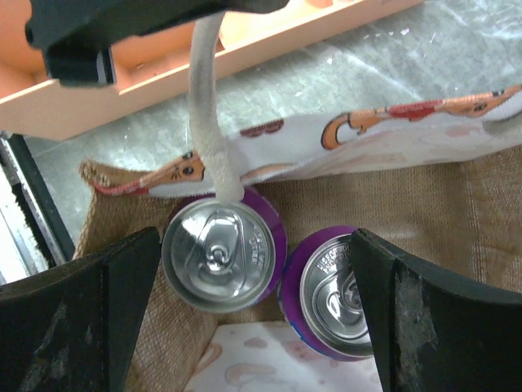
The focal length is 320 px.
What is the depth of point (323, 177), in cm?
25.5
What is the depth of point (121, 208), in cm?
12.1
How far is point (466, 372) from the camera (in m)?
0.07
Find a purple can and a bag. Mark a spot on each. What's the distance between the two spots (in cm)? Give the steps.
Purple can: pixel (223, 251), depth ≈ 14.9 cm
Bag: pixel (425, 175), depth ≈ 25.1 cm
Offset across the image ≈ 15.0 cm
Depth offset = 25.1 − 14.9 = 10.2 cm
Straight-line distance = √(offset across the image² + depth offset²) = √(15.0² + 10.2²) = 18.1 cm
